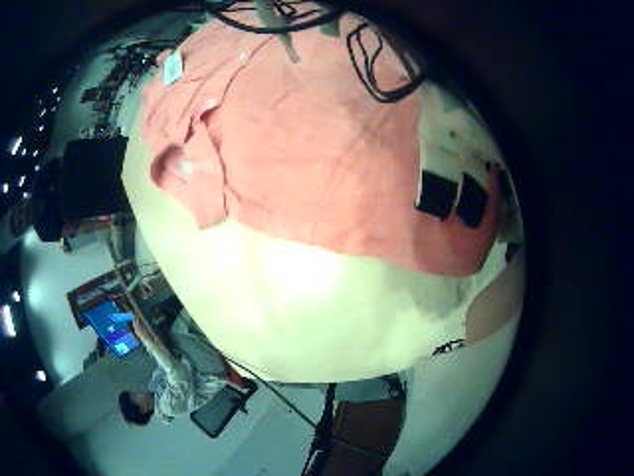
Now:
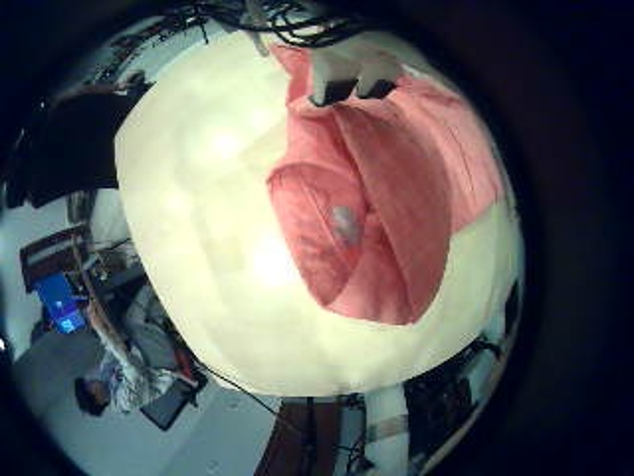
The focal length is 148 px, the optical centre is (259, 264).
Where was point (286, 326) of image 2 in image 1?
[250, 274]
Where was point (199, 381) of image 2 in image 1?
[249, 388]
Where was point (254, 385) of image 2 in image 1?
[264, 369]
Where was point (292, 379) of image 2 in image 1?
[293, 355]
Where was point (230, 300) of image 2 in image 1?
[204, 263]
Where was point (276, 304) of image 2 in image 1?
[232, 251]
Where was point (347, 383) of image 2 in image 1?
[367, 357]
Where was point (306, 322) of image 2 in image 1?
[264, 262]
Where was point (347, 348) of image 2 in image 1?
[332, 290]
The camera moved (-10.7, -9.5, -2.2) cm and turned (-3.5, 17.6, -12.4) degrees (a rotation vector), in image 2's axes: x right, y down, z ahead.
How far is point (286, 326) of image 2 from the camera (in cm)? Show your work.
Same point in image 1: (250, 274)
Lens distortion: small
Corrected for the turn = (250, 274) rotated by (3.5, -17.6, 12.4) degrees = (201, 258)
Shift in x = 201 - 286 = -85 px
Pixels from centre = 201 - 259 = -58 px
Depth = (focal length * move right - pixels from centre * move ahead) / shift = (148 * (-10.7) - (-58) * (-2.2)) / (-85) = (-1583.6 - 127.6) / (-85) = -1711.2 / (-85) = 20.1 cm
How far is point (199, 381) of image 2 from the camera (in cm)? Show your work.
Same point in image 1: (249, 388)
Lens distortion: too large to triangulate
Depth: about 100.5 cm
